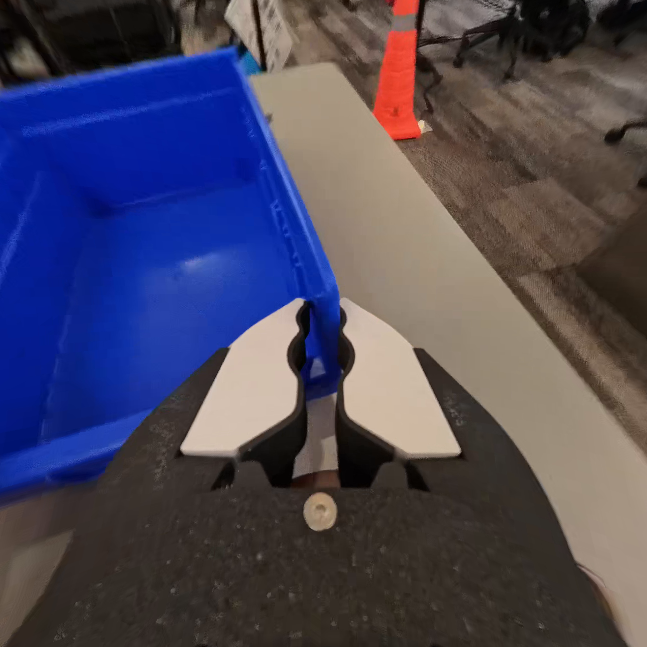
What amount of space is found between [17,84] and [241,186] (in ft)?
10.370

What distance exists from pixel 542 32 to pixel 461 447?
3.274 meters

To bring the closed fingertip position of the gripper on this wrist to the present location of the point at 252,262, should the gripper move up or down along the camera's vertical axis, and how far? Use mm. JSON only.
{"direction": "up", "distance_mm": 45}

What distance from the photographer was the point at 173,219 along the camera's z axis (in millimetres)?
276

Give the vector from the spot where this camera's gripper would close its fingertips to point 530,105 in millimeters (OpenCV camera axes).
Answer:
(1280, -1334, 1534)

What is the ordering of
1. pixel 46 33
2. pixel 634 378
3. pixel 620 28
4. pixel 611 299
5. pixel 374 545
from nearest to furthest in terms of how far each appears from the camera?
pixel 374 545
pixel 634 378
pixel 611 299
pixel 46 33
pixel 620 28

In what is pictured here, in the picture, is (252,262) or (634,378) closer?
(252,262)

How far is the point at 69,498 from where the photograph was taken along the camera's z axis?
159 millimetres

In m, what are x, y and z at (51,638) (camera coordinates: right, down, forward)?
(-0.039, 0.045, 0.038)

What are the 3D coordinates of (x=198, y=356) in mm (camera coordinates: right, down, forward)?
(-91, 24, 199)

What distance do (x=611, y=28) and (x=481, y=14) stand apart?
42.10 inches

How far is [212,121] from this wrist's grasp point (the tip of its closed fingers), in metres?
0.236

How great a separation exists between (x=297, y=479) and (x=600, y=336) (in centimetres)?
119.1

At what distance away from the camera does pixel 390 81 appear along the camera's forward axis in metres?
1.418

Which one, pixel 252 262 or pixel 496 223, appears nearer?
pixel 252 262

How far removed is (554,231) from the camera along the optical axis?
1.145 m

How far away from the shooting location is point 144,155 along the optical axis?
10.30 inches

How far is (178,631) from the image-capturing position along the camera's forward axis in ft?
0.121

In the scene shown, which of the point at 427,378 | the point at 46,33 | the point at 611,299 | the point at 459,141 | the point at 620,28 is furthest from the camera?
the point at 620,28

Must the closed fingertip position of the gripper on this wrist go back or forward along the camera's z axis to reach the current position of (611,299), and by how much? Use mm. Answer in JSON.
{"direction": "forward", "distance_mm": 800}

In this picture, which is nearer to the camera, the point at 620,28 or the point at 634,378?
the point at 634,378

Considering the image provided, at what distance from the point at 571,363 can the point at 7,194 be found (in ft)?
4.038

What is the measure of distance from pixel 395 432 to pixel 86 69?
198.4 cm

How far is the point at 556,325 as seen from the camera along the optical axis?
0.929m

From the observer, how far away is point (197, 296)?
22.6cm

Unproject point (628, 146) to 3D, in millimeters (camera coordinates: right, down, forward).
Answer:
(1574, -913, 1400)

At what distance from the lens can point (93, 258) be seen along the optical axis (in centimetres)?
25.3
